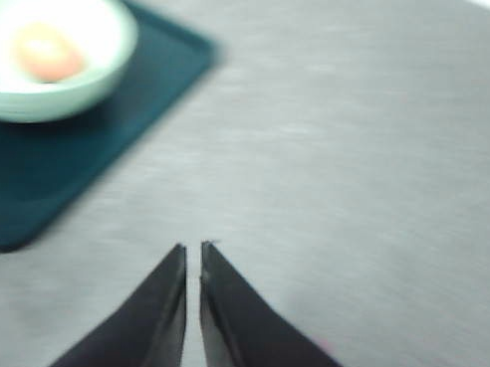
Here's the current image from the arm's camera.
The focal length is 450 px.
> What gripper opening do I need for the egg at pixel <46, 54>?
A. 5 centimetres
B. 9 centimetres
A.
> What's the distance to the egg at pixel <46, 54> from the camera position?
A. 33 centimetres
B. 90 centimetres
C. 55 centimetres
A.
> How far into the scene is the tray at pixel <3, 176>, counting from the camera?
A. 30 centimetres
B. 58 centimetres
A.
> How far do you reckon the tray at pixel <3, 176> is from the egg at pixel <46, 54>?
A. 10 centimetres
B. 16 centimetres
A.
